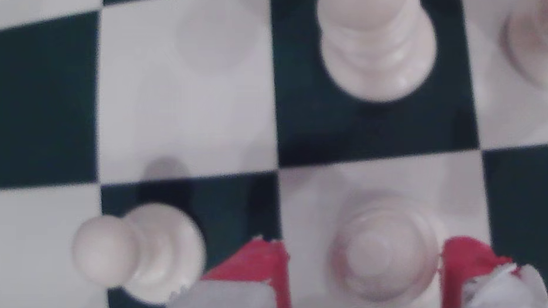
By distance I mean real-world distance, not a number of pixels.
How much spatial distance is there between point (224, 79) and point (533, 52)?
58 mm

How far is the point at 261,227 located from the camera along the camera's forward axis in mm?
133

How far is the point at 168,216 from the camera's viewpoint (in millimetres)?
130

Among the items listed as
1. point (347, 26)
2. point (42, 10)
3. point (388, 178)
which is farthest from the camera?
point (42, 10)

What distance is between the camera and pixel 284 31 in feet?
0.45

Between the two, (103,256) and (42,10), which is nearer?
(103,256)

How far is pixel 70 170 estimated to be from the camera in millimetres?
143

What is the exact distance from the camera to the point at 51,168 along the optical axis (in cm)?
14.4

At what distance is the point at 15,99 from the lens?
0.15m

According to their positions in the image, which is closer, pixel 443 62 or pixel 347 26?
pixel 347 26

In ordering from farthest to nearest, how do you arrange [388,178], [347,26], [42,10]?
[42,10] → [388,178] → [347,26]

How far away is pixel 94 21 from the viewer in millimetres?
147

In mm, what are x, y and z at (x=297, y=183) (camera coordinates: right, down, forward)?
(4, 5, 132)

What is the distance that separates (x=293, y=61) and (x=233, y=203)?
0.03 meters

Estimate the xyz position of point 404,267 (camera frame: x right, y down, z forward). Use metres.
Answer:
(0.020, 0.018, 0.110)

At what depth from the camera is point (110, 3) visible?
14.7 centimetres

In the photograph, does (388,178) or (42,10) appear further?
(42,10)

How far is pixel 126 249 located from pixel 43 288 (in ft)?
0.14

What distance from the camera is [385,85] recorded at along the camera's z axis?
0.13 metres

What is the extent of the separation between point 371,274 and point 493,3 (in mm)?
57

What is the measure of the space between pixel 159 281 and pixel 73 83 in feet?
0.15

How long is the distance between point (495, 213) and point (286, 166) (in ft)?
0.13

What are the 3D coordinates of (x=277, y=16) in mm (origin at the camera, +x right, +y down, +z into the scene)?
(0, -27, 138)
